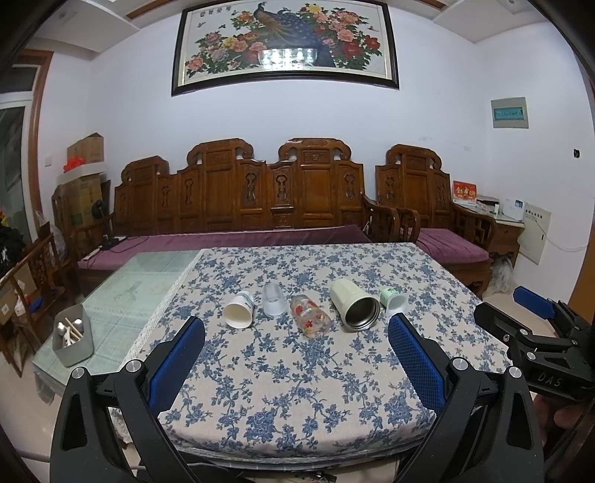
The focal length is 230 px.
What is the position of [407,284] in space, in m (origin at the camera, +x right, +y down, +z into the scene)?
(0.357, 0.103, 0.679)

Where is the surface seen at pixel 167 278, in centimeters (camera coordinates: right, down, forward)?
(-47.3, 9.4, 73.9)

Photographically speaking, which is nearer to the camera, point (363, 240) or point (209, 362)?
point (209, 362)

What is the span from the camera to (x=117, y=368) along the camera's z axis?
34.1 cm

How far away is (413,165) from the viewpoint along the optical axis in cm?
154.8

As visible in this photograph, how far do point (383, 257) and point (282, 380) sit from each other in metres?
0.654

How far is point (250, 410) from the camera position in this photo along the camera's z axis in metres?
0.313

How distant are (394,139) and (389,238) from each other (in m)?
0.951

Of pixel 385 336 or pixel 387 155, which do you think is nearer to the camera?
pixel 385 336

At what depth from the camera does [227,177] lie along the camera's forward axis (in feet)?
5.122

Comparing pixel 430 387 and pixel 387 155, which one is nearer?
pixel 430 387

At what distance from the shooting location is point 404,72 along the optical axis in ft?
4.253

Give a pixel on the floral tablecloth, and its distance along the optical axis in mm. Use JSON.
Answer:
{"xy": [298, 372], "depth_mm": 392}

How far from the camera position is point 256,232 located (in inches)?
60.49

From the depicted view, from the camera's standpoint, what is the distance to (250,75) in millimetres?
1321

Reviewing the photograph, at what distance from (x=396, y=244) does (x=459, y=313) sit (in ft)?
1.740

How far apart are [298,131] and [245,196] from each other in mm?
621

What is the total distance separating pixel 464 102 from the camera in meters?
1.338
